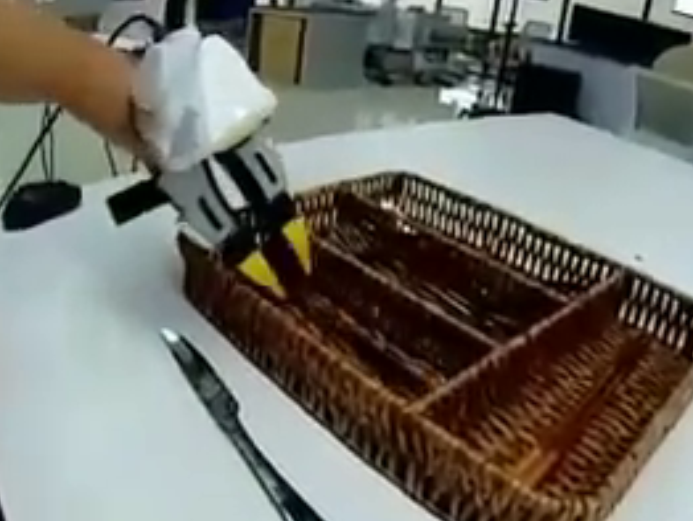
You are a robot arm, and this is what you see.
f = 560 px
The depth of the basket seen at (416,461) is 25.5 centimetres.
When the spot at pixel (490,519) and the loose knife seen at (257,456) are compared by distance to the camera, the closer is the spot at pixel (490,519).
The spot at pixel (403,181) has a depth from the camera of 56.0 centimetres.
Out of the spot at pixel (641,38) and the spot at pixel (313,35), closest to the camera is the spot at pixel (641,38).
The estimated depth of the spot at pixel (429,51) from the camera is 512.9 centimetres.
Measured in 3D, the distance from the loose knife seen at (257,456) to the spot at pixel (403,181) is 34.5 centimetres.
